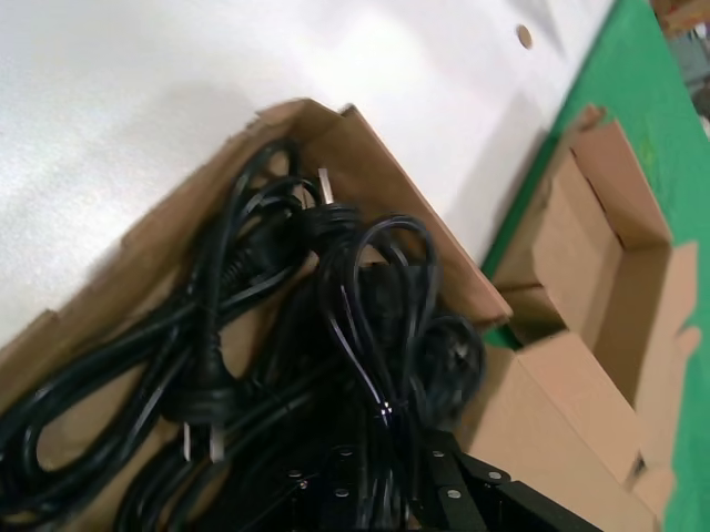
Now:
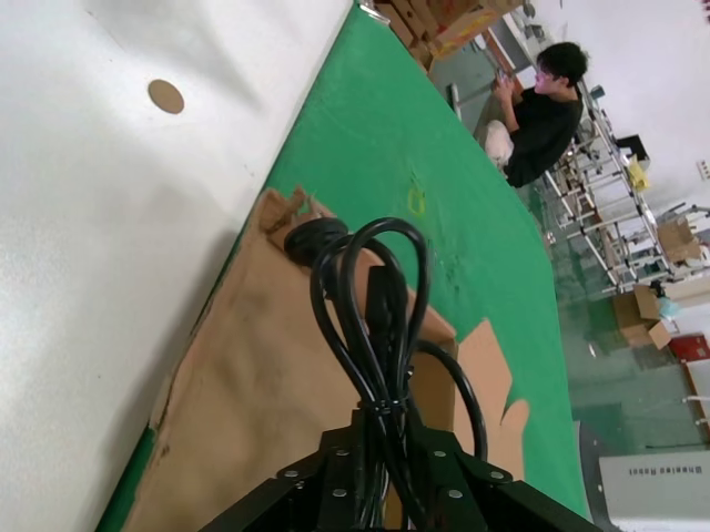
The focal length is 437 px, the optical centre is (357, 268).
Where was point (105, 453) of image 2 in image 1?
[494, 217]
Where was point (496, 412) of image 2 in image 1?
[672, 327]
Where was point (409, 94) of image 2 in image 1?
[655, 66]
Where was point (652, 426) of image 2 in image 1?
out of view
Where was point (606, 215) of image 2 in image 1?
out of view
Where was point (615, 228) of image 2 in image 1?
out of view
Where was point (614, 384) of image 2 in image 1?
out of view
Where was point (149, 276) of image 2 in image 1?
[512, 139]
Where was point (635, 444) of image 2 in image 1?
out of view
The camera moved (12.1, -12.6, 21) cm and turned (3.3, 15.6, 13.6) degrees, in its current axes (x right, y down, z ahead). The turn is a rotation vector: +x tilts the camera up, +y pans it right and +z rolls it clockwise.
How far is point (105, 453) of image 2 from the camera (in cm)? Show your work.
In image 1: (494, 217)
Lens distortion: small
Without the rotation = (494, 217) rotated by (-3.3, -15.6, -13.6) degrees = (359, 228)
Shift in x = 359 - 105 = 254 px
Pixels from centre = 359 - 357 = 2 px
Depth = (focal length × move right - pixels from centre × move ahead) / shift = (437 × 12.1 - 2 × 21) / 254 = (5287.7 - 42) / 254 = 5245.7 / 254 = 20.7 cm
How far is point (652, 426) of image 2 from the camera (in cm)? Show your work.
In image 1: out of view, so can't triangulate
Estimated depth ≈ 406.7 cm
